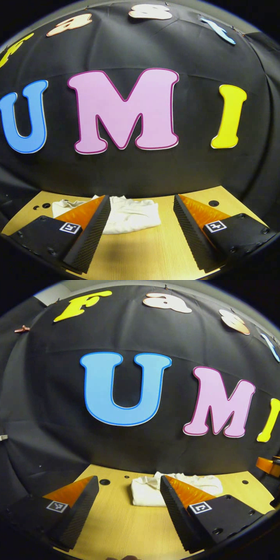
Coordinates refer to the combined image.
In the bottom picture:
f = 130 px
The estimated depth of the white garment at pixel [147, 490] from the camera is 44.6 centimeters.
Seen from the camera, pixel [177, 432] lies at a depth of 49.5 centimeters.
Comparing pixel [110, 472] with pixel [169, 372], the object at greater depth is pixel [110, 472].
The camera sees pixel [74, 374] at a depth of 43.4 centimeters.
The distance from the camera to pixel [114, 387] is 45.3 centimeters.
The actual distance between pixel [177, 432] and the white garment at pixel [147, 490] is close to 30.3 centimeters.
Going straight from pixel [169, 372] to pixel [138, 421] covers 24.8 centimeters.
